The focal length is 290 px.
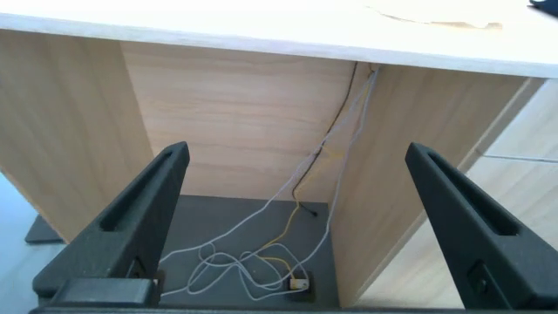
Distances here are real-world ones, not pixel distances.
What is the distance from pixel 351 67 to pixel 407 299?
2.328 feet

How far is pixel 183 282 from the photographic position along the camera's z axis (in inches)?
41.19

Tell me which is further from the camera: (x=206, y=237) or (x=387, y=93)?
(x=206, y=237)

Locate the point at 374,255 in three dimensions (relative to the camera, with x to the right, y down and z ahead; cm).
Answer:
(25.8, 25.3, 78.4)

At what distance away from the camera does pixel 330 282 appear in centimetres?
108.8

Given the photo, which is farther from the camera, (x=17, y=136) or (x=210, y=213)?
(x=210, y=213)

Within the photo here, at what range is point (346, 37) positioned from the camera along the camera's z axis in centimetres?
31.0

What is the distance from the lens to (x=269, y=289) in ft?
3.45

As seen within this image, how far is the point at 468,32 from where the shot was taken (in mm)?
351

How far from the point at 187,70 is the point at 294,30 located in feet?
2.11

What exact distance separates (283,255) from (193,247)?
1.144 feet

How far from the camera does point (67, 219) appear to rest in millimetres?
649

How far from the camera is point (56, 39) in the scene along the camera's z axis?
59.5 cm

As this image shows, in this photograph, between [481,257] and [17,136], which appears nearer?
[481,257]

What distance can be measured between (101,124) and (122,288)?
82.6 centimetres

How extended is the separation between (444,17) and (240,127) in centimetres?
74.2

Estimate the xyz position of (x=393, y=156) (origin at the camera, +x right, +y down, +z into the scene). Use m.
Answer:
(0.282, -0.013, 0.715)

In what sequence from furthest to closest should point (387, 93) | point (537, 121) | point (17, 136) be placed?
point (387, 93), point (17, 136), point (537, 121)

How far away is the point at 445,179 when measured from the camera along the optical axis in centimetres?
10.8

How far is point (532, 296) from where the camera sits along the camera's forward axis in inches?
2.71

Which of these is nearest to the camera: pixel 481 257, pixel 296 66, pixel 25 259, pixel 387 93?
pixel 481 257

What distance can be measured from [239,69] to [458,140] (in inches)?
24.04

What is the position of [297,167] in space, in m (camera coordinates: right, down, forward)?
(0.076, 0.024, 1.148)
